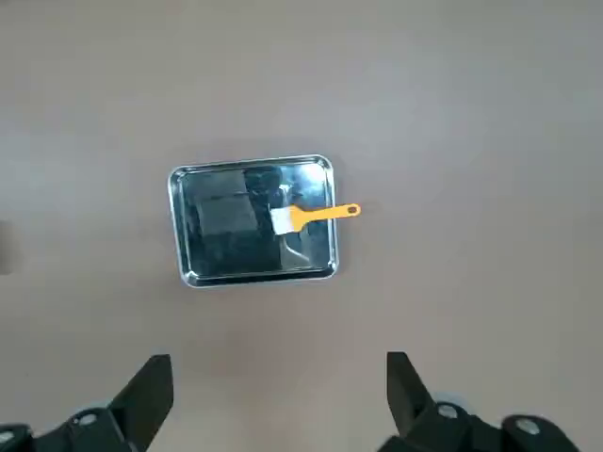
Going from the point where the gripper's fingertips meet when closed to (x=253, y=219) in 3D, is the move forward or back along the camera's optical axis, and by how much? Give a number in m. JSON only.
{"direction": "forward", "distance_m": 0.458}

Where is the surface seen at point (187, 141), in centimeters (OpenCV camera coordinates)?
(-18.9, -14.1, 59.5)

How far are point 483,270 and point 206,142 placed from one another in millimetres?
514

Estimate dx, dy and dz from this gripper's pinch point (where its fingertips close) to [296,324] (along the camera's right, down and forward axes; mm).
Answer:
(-3, 116, 488)

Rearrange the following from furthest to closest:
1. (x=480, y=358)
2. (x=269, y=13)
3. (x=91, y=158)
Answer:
(x=480, y=358) → (x=91, y=158) → (x=269, y=13)

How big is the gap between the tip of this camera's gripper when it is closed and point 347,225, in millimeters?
471

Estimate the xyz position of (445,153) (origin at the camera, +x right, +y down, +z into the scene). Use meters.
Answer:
(0.232, -0.122, 0.593)

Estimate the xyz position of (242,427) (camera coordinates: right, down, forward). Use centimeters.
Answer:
(-11.2, 37.5, 67.7)

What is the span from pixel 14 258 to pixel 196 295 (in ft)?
1.055

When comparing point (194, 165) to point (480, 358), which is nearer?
point (194, 165)

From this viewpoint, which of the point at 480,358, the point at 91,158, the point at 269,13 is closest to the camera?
the point at 269,13

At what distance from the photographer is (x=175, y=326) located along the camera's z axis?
0.646 m

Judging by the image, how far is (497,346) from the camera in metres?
0.644

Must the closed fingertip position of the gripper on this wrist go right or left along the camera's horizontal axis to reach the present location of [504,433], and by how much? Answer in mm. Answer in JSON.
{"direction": "right", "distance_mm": 60}

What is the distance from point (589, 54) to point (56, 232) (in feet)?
2.995

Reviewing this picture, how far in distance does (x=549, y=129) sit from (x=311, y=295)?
1.558ft

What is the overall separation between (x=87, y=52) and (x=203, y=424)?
0.674 m

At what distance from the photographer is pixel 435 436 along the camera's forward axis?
86 mm

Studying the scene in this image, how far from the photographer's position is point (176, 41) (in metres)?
0.571

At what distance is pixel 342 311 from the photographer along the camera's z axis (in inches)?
25.15

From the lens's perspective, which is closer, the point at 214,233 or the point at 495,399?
the point at 214,233

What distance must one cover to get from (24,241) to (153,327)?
0.264 meters

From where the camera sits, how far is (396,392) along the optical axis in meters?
0.126

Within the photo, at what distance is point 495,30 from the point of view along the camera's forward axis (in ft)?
1.841

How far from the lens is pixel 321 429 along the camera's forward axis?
0.676 meters

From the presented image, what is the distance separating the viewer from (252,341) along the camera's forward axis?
0.649m

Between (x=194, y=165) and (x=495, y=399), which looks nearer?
(x=194, y=165)
